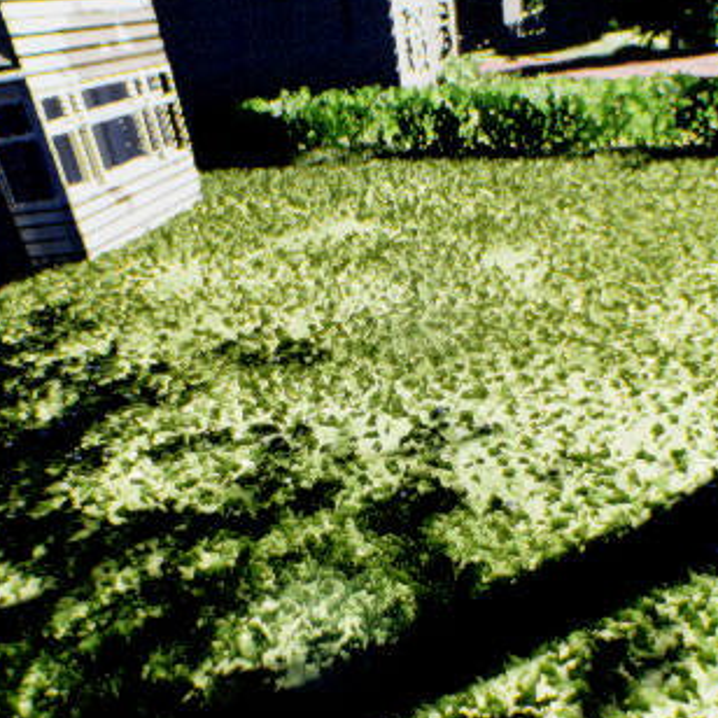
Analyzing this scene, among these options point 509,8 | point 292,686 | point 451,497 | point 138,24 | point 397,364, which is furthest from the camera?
point 509,8

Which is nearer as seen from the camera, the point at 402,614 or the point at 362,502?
the point at 402,614

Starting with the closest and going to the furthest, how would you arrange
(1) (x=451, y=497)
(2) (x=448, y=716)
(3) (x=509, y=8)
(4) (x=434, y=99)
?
(2) (x=448, y=716), (1) (x=451, y=497), (4) (x=434, y=99), (3) (x=509, y=8)

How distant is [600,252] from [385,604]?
26.6 ft

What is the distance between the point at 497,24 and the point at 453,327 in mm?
43278

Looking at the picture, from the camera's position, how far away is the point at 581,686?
4037 millimetres

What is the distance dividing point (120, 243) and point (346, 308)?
210 inches

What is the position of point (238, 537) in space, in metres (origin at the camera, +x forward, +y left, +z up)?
(5.52, 0.90, -1.36)

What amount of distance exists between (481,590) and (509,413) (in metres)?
2.62

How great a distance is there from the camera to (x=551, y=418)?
22.7 feet

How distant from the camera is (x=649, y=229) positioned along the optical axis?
1242 centimetres

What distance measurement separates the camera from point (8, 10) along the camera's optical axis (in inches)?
442

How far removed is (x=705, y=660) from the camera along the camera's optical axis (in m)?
4.20

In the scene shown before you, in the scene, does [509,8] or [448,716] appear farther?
[509,8]

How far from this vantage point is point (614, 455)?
6390 mm

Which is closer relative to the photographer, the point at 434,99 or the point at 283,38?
the point at 434,99

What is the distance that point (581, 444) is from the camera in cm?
659

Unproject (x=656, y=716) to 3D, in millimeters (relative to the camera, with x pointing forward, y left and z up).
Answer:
(3882, -1656, -1990)

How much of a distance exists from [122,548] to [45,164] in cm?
874

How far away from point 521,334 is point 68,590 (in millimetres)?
5683

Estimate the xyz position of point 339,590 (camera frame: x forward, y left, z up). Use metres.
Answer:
(4.90, 0.13, -1.58)

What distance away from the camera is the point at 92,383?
8328mm

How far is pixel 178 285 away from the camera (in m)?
11.3
